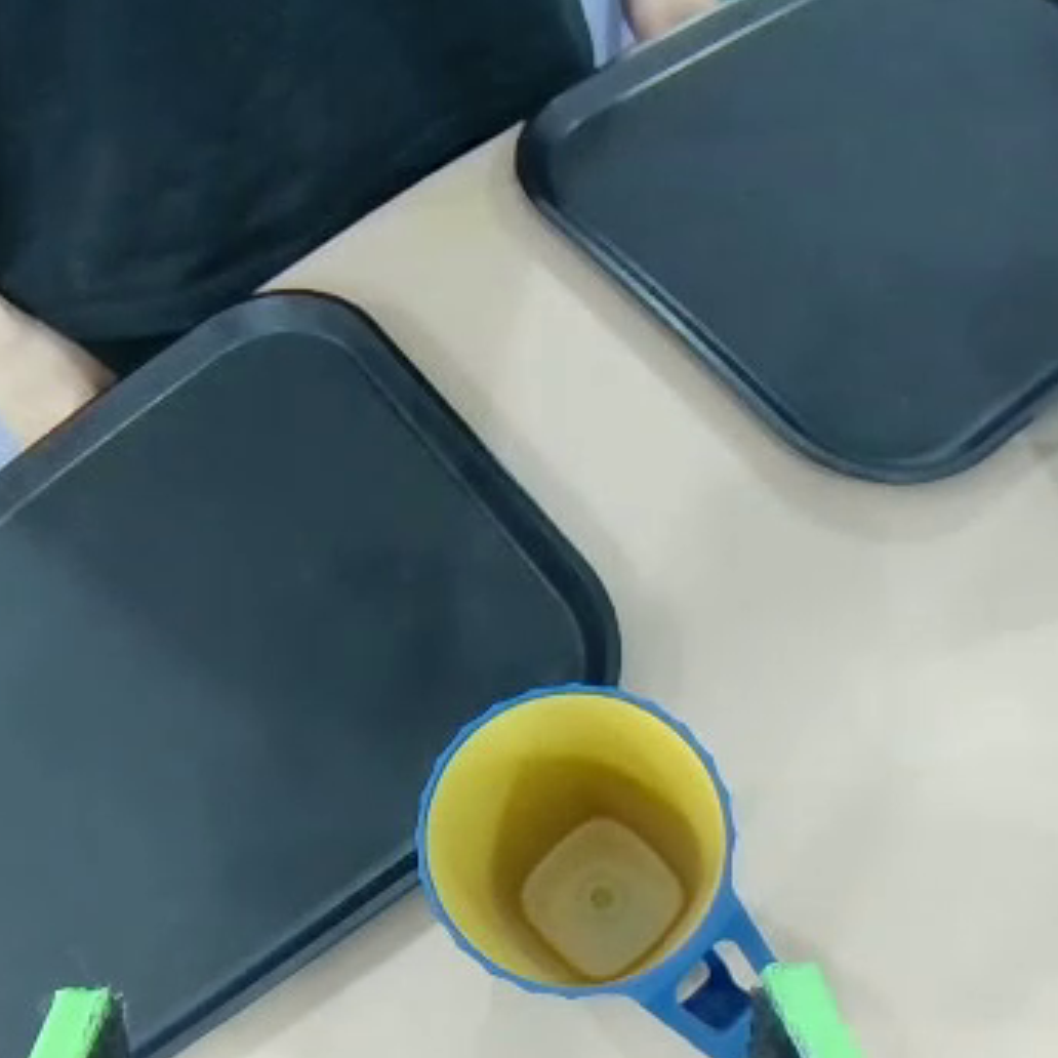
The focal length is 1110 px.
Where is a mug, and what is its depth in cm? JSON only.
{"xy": [576, 835], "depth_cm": 37.9}
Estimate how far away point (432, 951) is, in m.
0.386
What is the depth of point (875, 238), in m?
0.433
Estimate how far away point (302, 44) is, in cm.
42.5
